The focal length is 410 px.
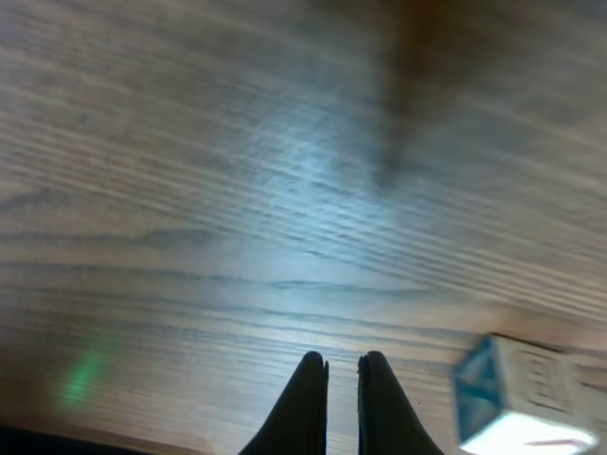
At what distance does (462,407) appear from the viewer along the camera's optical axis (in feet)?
0.458

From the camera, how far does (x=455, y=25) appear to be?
0.257ft

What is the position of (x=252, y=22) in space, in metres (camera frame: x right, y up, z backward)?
(-0.010, 0.042, -0.085)

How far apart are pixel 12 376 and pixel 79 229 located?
13.2 centimetres

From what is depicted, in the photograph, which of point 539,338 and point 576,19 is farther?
point 539,338

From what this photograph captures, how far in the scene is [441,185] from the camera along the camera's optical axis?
10.2 cm

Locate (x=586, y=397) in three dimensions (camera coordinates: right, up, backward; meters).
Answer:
(0.107, -0.065, -0.146)

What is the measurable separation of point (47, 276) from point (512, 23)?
165 millimetres

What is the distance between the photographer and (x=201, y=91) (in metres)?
0.098

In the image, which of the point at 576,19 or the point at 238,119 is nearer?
the point at 576,19

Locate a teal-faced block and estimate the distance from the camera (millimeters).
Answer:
[521, 394], 123 millimeters

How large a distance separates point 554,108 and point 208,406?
0.646 feet

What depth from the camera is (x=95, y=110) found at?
0.106 meters

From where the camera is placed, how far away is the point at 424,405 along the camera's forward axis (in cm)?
17.6

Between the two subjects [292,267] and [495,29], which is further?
[292,267]

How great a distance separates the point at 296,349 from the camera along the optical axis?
162 mm

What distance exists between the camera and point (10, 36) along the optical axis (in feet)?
0.318
